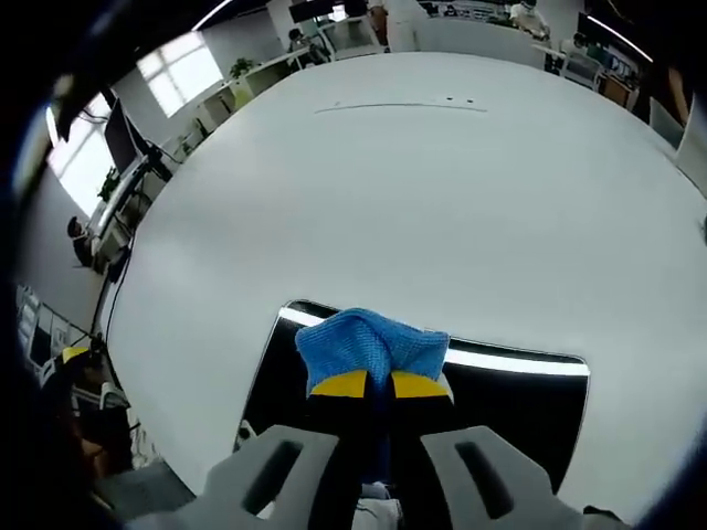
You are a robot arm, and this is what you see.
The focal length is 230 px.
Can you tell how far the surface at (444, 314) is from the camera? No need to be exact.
6 inches

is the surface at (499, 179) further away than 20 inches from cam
nope

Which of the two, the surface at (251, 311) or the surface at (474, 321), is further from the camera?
the surface at (251, 311)

